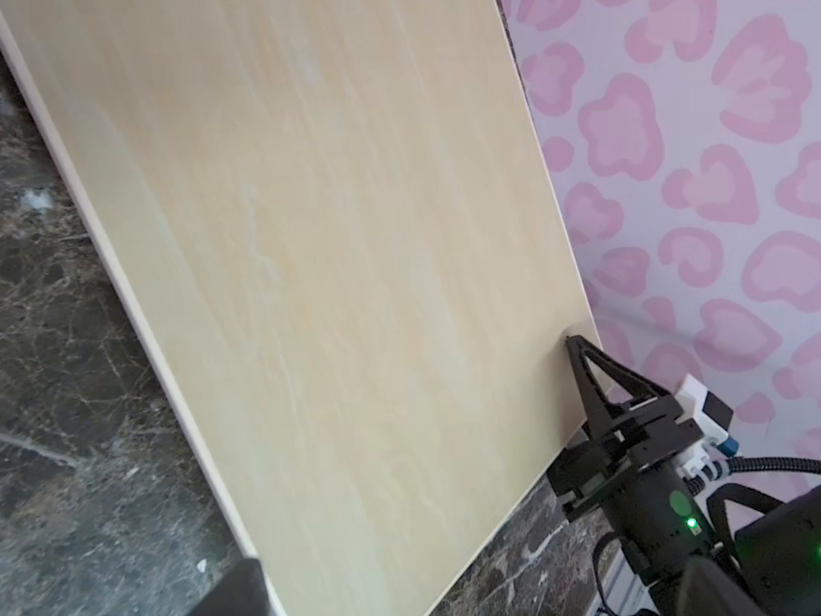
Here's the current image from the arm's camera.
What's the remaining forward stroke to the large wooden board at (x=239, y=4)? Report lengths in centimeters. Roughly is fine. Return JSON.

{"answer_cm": 21}

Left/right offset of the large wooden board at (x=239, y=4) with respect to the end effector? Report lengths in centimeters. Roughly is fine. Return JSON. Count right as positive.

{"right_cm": -11}

